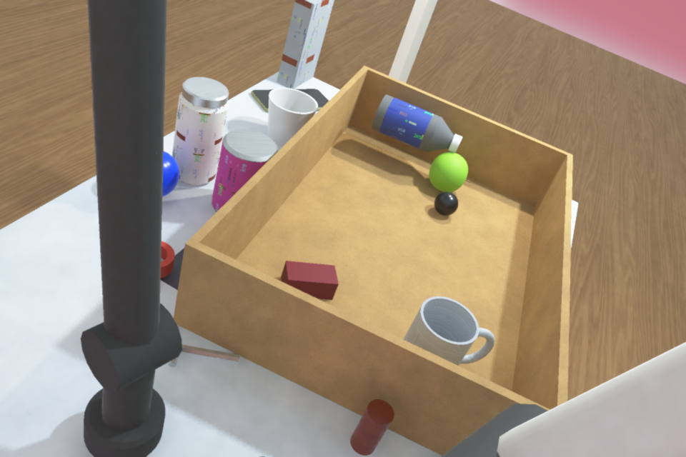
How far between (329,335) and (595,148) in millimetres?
2860

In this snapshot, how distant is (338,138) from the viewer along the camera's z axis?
1055 millimetres

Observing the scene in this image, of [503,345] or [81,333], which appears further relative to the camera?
[503,345]

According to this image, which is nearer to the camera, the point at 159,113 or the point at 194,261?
the point at 159,113

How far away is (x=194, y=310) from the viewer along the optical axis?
0.619 metres

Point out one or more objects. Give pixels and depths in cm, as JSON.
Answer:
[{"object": "cylinder", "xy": [371, 427], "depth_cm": 55.7}, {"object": "cup", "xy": [286, 119], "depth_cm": 94.5}]

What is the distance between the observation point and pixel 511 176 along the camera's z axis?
105.3 centimetres

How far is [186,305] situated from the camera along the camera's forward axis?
619 mm

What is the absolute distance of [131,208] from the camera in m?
0.364

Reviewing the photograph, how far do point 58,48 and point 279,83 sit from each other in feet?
5.005

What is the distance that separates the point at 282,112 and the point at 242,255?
0.293 m

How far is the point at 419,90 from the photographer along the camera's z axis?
103.1cm

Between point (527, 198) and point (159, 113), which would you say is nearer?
point (159, 113)

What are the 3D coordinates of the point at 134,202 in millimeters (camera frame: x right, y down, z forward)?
(-130, -16, 362)

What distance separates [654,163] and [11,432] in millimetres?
3306

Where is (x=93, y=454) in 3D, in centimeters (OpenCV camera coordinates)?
(-21.7, 19.7, 50.4)

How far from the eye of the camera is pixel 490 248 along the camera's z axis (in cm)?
92.6

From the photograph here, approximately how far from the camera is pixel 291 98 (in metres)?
1.002
